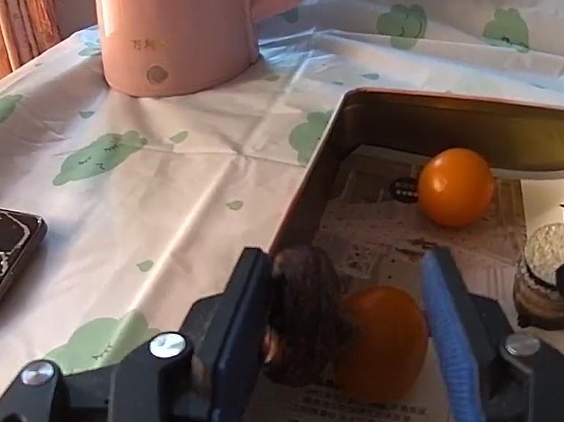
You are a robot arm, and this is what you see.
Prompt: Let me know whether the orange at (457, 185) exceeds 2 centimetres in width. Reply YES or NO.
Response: YES.

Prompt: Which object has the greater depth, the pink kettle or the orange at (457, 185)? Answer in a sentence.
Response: The pink kettle is more distant.

